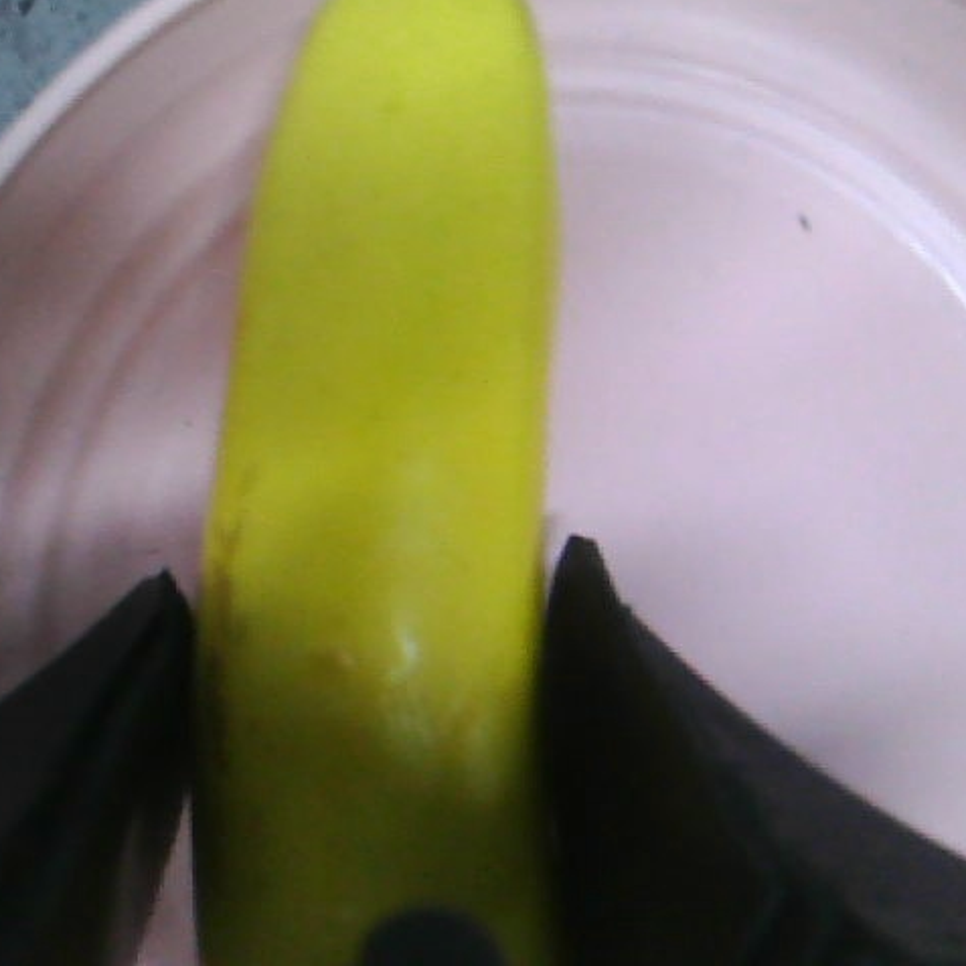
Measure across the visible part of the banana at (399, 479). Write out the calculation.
Physical span ≈ 3.8 cm
Edges: (216, 478), (542, 481)
Apparent span = sqrt((542 - 216)^2 + (481 - 478)^2) = 326 px
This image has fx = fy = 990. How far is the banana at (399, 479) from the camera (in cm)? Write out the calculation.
Depth = focal length * physical span / apparent span = 990 * 3.8 / 326 = 11.5 cm
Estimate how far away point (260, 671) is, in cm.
10.6
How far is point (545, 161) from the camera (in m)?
0.130
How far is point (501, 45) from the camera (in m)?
0.127
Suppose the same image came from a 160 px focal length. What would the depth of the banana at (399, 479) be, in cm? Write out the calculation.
Depth = focal length * physical span / apparent span = 160 * 3.8 / 326 = 1.9 cm
